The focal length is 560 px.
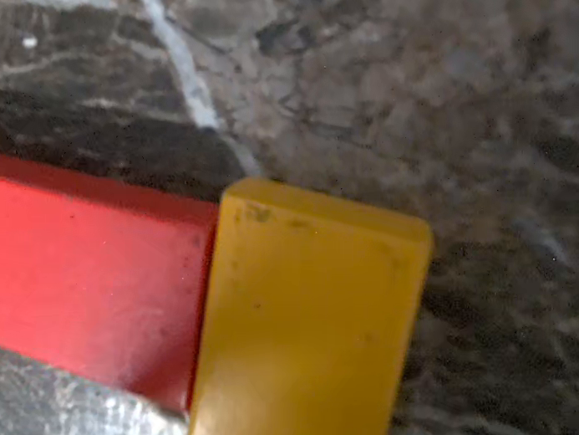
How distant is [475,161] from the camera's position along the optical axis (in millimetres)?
87

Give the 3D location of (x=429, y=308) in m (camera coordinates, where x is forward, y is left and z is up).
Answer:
(0.093, -0.021, -0.013)

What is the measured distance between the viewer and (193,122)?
0.313 ft

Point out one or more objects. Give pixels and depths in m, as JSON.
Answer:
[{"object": "yellow bar", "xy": [302, 338], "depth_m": 0.082}]

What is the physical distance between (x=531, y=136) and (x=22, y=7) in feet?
0.290

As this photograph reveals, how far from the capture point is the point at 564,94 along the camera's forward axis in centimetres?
8.3

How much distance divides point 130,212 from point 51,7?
0.136 ft

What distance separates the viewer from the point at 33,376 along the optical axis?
11.5cm

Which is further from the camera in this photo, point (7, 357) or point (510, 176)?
point (7, 357)

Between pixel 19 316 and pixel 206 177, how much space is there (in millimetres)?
40

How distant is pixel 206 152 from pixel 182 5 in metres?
0.023

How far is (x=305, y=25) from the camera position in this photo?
88 mm

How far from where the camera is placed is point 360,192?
9.2 centimetres

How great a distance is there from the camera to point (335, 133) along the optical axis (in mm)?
91

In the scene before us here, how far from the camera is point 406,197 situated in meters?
0.090

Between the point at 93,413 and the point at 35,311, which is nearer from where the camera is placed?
the point at 35,311

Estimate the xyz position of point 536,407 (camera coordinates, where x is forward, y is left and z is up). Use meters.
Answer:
(0.093, -0.037, -0.027)
